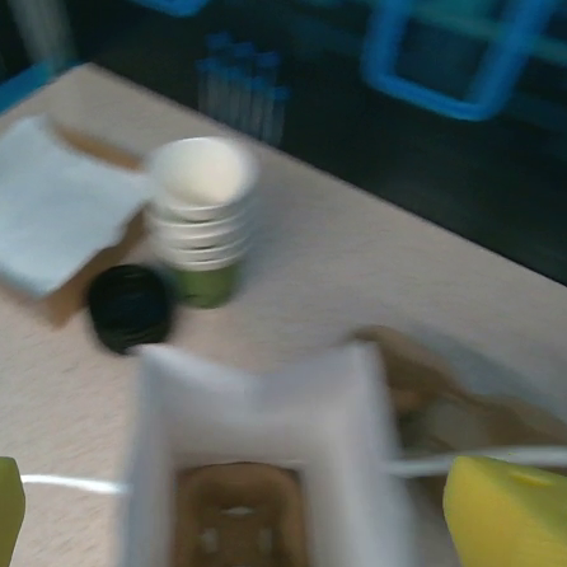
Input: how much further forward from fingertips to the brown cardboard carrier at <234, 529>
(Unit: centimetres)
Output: 22.2
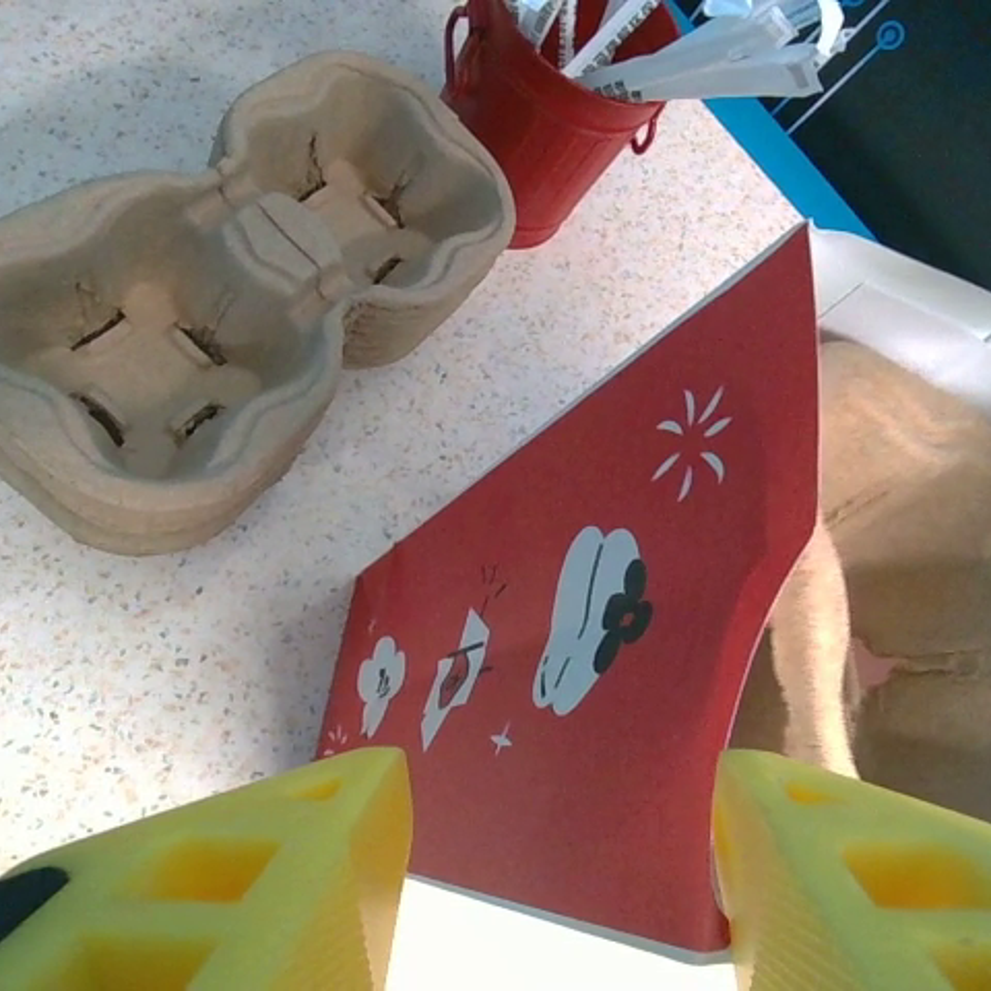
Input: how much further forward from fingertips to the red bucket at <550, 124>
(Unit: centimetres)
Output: 32.3
